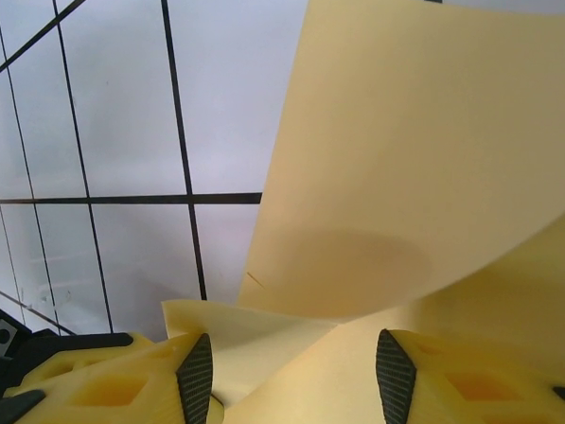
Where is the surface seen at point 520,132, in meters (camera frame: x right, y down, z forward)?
(0.048, -0.016, 0.074)

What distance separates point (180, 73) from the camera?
0.143 meters

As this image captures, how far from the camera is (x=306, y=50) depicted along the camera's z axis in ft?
0.343

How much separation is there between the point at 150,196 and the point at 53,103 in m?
0.113

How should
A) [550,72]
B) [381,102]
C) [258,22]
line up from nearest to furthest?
[550,72] < [381,102] < [258,22]

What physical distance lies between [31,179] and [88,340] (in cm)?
19.5

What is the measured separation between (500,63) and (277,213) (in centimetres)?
7.2

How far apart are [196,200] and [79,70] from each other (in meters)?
0.112

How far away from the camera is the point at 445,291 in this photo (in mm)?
90

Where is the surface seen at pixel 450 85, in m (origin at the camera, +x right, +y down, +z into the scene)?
(0.037, -0.028, 0.081)

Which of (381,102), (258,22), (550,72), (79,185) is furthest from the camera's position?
(79,185)

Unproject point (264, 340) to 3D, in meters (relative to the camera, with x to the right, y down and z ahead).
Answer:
(-0.005, 0.037, 0.107)

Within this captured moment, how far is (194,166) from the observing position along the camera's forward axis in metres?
0.148

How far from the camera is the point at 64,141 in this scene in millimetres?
226

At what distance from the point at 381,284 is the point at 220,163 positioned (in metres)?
0.072

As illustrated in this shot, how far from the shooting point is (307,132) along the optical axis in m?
0.109

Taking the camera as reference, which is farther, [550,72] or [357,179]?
[357,179]

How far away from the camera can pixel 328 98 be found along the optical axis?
102 mm

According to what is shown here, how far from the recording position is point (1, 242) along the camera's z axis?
1.215 feet

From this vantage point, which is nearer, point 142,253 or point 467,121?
point 467,121

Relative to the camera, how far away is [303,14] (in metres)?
0.104

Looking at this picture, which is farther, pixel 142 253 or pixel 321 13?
pixel 142 253
